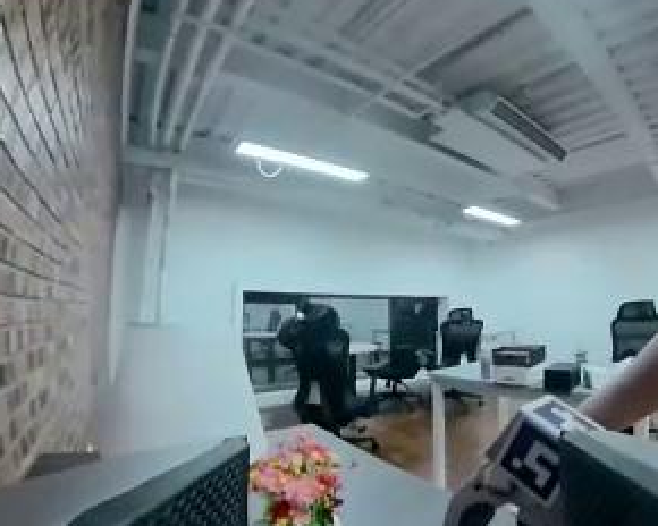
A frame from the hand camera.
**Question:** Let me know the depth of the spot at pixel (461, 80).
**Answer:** I'd estimate 236.1 cm.

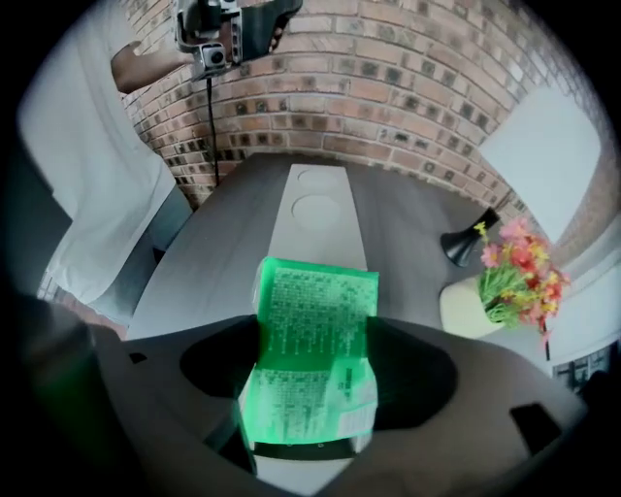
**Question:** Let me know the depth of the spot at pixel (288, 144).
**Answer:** I'd estimate 46.6 cm.

